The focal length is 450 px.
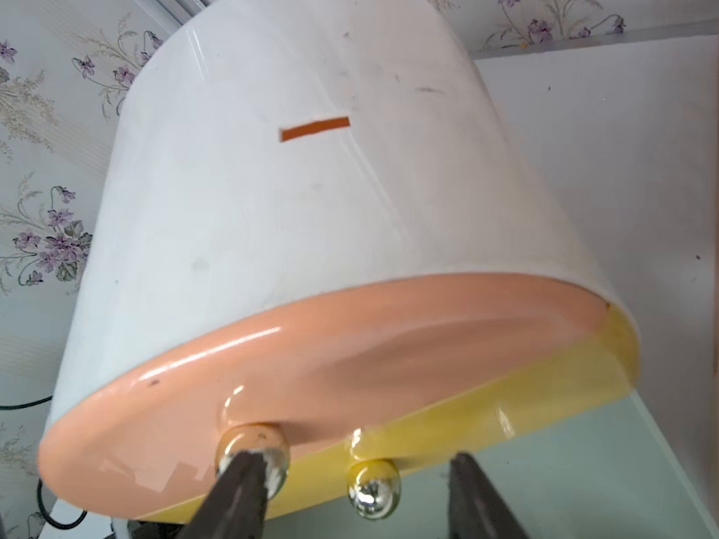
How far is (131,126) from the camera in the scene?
0.554ft

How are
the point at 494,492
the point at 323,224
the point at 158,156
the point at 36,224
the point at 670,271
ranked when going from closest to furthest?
the point at 494,492, the point at 323,224, the point at 158,156, the point at 670,271, the point at 36,224

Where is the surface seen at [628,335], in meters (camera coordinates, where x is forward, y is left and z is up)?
(0.142, -0.081, -0.018)

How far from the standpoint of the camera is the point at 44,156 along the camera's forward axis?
491 millimetres

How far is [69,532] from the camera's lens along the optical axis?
495 mm

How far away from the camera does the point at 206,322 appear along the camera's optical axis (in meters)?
0.110

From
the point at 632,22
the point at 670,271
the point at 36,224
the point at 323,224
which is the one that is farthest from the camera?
the point at 36,224

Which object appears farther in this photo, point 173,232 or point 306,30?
point 306,30

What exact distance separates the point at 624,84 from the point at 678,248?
0.444ft

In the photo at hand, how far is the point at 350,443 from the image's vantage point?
16.3cm

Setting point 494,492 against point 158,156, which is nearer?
point 494,492

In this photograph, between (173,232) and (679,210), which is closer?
(173,232)

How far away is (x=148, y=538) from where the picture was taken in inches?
10.66

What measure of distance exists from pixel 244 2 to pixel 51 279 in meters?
0.495

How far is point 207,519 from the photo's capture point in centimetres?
7.8

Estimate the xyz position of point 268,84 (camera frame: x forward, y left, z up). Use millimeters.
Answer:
(138, 29, 56)

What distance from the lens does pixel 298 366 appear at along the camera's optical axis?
11.2 cm

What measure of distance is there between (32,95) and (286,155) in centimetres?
51.2

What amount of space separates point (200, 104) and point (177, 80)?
0.024 metres

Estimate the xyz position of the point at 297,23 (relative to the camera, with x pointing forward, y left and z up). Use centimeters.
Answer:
(15.1, 2.2, 8.2)

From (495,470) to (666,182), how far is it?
21.1 centimetres

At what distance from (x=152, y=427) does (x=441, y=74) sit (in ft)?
0.450

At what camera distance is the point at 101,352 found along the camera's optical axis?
0.123 metres
